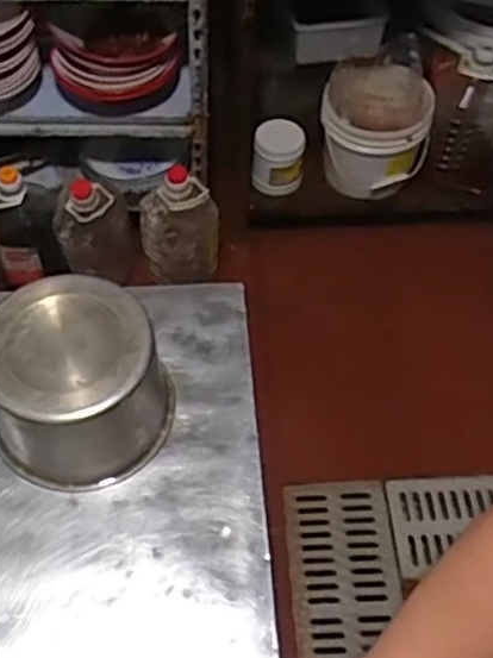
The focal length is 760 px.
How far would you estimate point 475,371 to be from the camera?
202.4 cm

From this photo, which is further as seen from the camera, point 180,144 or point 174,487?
point 180,144

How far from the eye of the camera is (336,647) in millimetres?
1420

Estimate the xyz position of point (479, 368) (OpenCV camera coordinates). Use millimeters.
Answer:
(605, 104, 2020)

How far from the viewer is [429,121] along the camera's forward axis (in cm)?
168.7

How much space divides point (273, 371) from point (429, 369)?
1.362 feet

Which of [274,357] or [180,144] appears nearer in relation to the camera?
[180,144]

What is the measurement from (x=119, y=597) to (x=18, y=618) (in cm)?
8.7

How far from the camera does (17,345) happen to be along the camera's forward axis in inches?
24.95

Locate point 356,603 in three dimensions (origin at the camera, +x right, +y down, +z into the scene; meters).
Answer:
(0.211, 0.531, 1.467)

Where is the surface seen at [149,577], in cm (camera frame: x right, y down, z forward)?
(-8.3, 21.3, 64.1)

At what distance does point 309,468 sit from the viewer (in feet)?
6.912

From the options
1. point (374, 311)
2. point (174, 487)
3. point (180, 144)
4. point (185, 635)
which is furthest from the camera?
point (374, 311)

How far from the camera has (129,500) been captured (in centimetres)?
68.0

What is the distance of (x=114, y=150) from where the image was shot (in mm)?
1783

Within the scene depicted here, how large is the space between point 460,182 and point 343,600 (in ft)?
3.276

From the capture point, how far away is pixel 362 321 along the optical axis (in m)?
2.062

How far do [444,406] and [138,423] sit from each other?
1514mm

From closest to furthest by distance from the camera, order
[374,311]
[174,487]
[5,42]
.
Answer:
1. [174,487]
2. [5,42]
3. [374,311]

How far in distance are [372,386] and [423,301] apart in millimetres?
271

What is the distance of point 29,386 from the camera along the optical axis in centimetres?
61.9

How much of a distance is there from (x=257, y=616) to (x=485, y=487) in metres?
1.113

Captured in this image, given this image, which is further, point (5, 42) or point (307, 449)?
point (307, 449)
